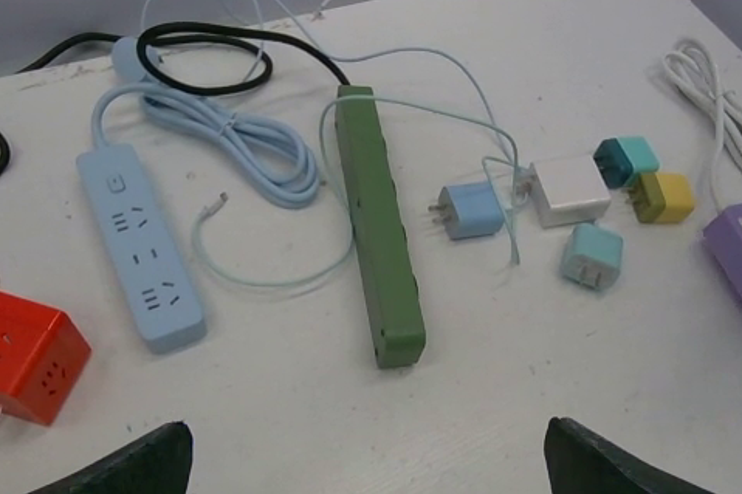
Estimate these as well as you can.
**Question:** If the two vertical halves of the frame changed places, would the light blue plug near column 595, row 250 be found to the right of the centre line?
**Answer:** no

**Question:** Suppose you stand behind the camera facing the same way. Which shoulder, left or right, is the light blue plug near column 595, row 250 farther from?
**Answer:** left

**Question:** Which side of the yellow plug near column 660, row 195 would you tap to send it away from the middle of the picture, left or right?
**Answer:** left

